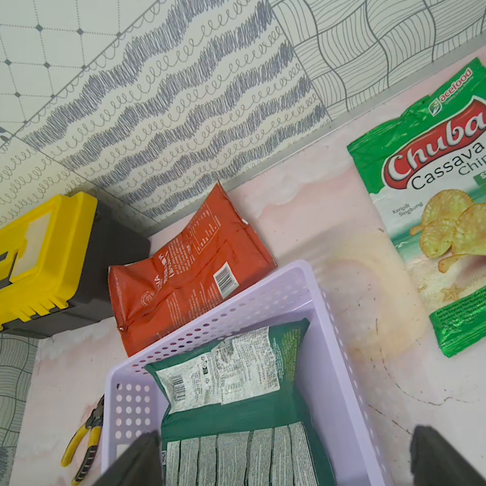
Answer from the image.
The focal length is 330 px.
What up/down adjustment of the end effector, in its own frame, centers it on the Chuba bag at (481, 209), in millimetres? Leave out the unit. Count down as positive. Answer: 28
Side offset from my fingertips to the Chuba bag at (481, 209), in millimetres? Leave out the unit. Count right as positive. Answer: 210
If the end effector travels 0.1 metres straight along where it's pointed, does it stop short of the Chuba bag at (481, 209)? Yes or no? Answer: Yes.
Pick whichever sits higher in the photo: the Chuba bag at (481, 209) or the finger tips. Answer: The Chuba bag at (481, 209).
